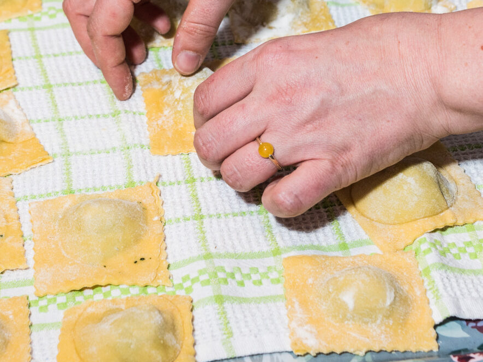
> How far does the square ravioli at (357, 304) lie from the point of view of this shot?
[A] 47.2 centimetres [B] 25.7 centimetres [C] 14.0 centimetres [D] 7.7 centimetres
[A] 47.2 centimetres
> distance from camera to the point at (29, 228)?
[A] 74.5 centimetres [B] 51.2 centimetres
[B] 51.2 centimetres
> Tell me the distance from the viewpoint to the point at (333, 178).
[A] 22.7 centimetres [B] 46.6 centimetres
[B] 46.6 centimetres
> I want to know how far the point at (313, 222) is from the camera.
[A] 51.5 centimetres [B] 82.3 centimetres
[A] 51.5 centimetres
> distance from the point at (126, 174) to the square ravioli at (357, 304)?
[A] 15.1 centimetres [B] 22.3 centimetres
[A] 15.1 centimetres
